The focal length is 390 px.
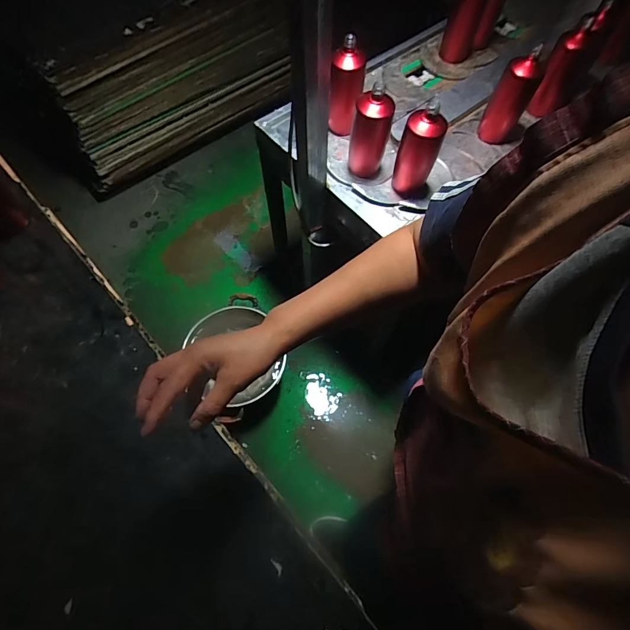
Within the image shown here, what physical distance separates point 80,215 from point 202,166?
57.1 centimetres

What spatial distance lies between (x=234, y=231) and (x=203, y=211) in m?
0.247

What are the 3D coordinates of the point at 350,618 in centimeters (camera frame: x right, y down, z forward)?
(4.5, 38.4, 48.8)

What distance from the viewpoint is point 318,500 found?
3.919 ft

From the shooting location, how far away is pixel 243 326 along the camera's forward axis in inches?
51.55

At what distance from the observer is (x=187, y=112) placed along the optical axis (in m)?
1.658

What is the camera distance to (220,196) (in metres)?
1.867

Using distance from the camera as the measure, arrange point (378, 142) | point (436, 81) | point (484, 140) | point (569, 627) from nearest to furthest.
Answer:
point (569, 627), point (378, 142), point (484, 140), point (436, 81)

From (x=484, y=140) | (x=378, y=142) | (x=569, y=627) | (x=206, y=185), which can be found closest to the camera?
(x=569, y=627)

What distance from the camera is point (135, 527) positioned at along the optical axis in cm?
53.1

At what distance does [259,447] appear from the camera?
125.3cm

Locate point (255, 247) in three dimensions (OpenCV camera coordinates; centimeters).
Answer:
(-25.0, -28.4, 161.7)

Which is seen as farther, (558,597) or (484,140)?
(484,140)

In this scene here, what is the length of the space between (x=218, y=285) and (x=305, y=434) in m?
0.682

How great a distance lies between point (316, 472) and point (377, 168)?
3.050 feet

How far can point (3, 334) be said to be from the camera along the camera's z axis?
2.097 ft

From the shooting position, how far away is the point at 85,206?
5.259ft

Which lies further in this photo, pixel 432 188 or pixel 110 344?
pixel 432 188

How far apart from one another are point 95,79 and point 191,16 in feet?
1.408

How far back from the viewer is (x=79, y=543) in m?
0.514

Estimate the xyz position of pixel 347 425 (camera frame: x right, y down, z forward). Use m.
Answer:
(0.111, 0.380, 1.326)

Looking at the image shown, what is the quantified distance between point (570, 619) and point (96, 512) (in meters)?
0.568

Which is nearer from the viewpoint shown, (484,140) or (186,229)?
(484,140)
